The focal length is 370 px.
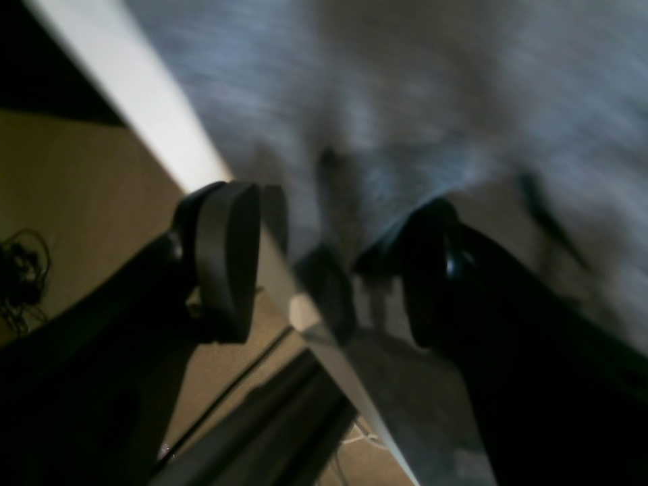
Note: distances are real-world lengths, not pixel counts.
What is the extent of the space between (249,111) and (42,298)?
205.1 cm

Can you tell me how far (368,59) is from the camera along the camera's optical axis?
0.385 ft

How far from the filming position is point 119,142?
4.256 ft

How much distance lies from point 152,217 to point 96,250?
373mm

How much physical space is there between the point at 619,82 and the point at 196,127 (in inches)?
5.65

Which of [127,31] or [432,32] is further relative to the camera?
[127,31]

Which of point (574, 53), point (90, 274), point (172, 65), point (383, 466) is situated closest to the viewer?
point (574, 53)

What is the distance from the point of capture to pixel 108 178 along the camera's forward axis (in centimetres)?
135.8

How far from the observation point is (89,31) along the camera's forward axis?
0.570 feet

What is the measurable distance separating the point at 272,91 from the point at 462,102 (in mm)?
66

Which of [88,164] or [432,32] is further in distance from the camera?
[88,164]

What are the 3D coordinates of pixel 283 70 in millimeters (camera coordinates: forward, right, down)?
(131, -14, -61)

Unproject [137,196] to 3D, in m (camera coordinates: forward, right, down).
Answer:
(1.305, -0.657, -0.165)

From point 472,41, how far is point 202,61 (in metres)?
0.102

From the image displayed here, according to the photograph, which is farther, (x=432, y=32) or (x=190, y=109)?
(x=190, y=109)

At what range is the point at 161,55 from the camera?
0.513 ft

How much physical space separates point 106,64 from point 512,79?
17.4 centimetres

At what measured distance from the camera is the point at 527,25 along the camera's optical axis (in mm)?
99

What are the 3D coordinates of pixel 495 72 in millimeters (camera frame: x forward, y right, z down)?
(105, 49, -48)

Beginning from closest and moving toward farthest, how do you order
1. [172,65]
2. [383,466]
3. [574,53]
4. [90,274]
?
[574,53], [172,65], [383,466], [90,274]

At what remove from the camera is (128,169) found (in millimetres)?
1302

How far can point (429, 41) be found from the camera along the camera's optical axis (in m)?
0.111

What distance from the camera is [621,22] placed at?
0.296ft
